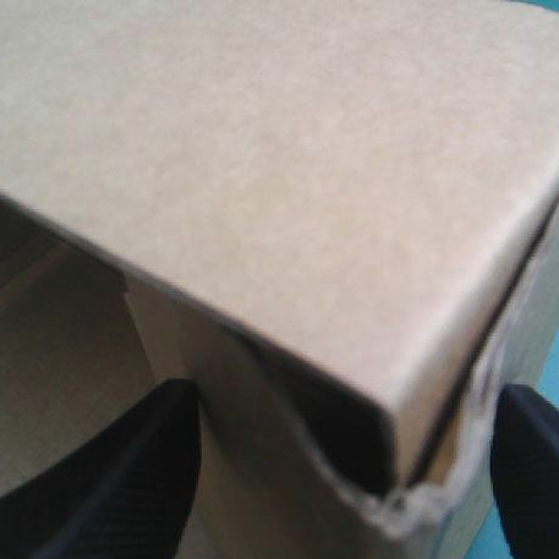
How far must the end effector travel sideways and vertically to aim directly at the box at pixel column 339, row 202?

0.1 cm left, 5.0 cm up

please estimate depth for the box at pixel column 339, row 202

9.2 cm

